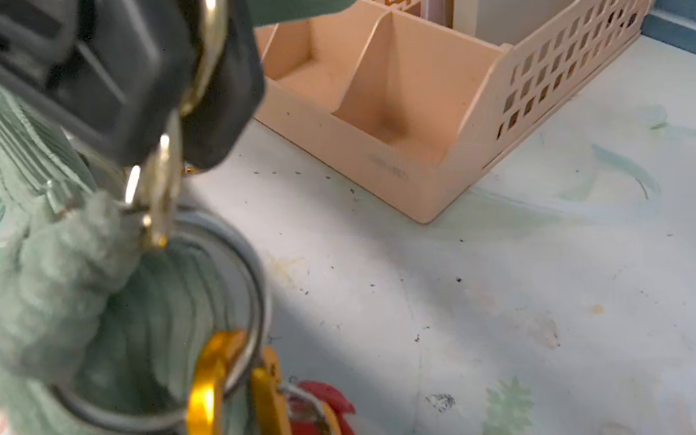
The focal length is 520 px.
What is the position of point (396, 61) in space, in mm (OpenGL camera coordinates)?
(31, 100, -367)

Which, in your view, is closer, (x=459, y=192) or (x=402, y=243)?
(x=402, y=243)

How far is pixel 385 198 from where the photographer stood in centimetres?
36.1

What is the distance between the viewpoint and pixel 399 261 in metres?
0.34

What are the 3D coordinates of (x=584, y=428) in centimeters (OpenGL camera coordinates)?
(10.7, -9.1, -27.6)

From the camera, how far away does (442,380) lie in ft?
0.94

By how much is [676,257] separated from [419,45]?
19.2 centimetres

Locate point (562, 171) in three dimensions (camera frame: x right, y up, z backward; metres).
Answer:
(0.145, 0.031, -0.397)

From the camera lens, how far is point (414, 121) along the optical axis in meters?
0.39

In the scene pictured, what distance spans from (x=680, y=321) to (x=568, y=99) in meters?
0.19

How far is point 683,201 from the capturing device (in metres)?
0.38

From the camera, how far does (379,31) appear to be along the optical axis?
0.35m

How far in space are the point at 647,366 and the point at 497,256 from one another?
87mm

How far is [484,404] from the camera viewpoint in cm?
27.9

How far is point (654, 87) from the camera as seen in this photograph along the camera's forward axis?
47.2cm

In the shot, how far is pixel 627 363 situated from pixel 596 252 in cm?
7.0

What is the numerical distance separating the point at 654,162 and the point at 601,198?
59 mm

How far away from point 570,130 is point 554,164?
4.6 centimetres

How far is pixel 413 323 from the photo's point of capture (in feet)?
1.01
